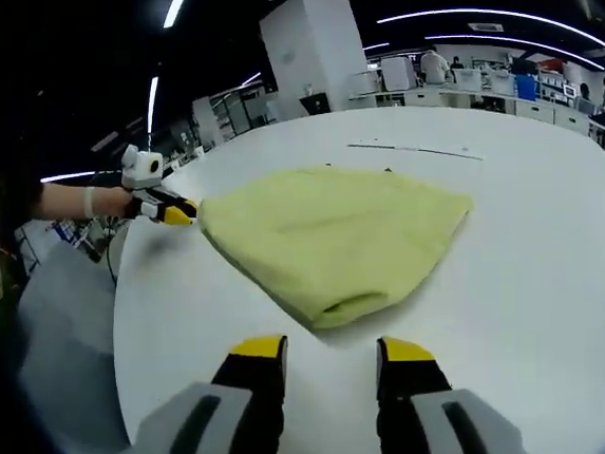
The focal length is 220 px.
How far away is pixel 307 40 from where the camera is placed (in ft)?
6.835

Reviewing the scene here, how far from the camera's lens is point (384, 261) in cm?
15.2

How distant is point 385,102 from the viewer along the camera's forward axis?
2.564m

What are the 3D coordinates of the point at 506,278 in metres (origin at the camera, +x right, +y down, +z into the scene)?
(0.148, 0.038, 0.109)

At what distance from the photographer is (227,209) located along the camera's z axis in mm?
348

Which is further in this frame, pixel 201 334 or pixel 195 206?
pixel 195 206

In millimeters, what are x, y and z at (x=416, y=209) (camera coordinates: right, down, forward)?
(111, -18, 196)

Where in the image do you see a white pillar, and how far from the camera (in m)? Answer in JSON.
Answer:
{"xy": [310, 54], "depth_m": 2.198}

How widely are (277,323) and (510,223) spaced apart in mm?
231

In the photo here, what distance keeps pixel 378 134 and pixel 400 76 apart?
6.578 feet

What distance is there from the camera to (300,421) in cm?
8.8

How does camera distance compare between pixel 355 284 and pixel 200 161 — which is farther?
pixel 200 161

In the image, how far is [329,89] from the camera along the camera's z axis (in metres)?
2.376

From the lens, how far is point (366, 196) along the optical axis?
0.807 feet

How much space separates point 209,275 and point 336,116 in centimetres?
97.6

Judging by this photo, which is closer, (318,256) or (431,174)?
(318,256)

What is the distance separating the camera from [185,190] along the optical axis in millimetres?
644

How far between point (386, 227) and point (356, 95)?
2.707m
